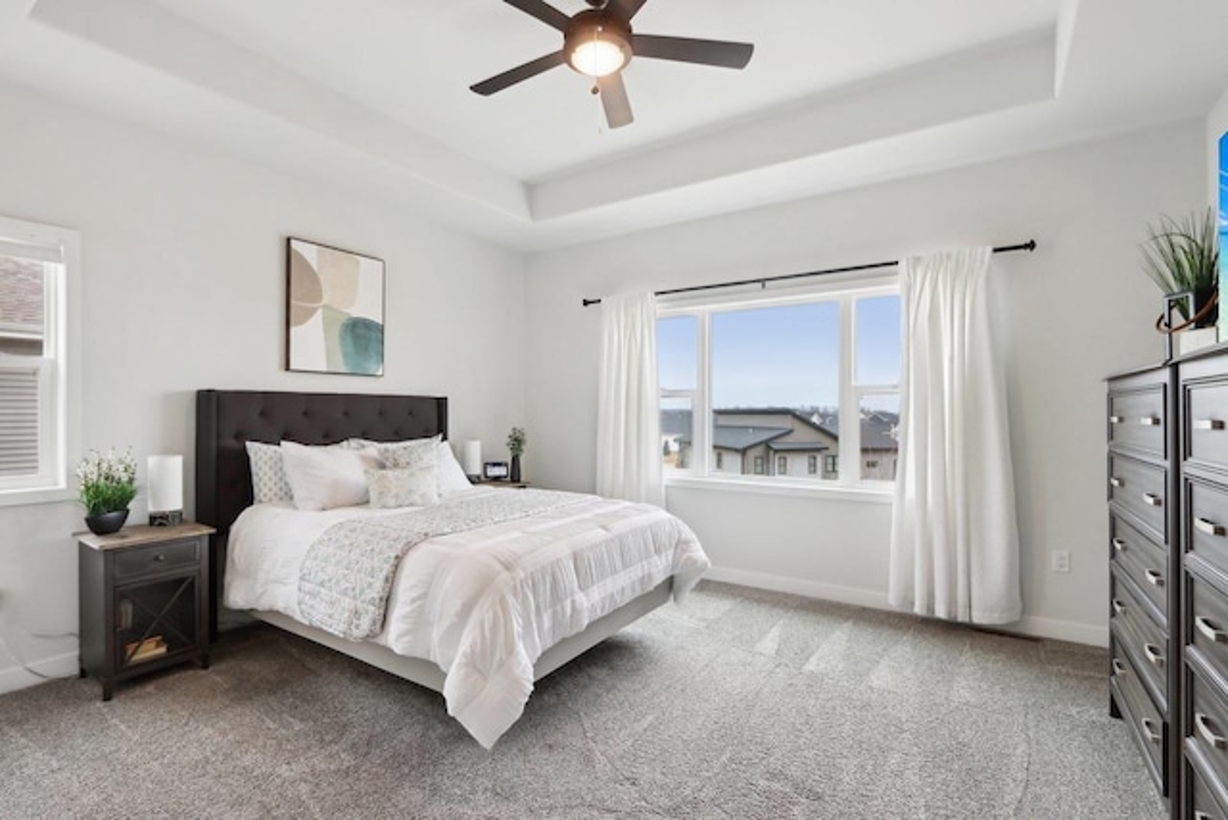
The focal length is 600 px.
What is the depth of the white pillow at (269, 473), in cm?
330.3
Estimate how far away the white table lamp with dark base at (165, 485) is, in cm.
290.4
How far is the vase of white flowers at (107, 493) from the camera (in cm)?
272.5
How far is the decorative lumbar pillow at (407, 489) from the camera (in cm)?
327.7
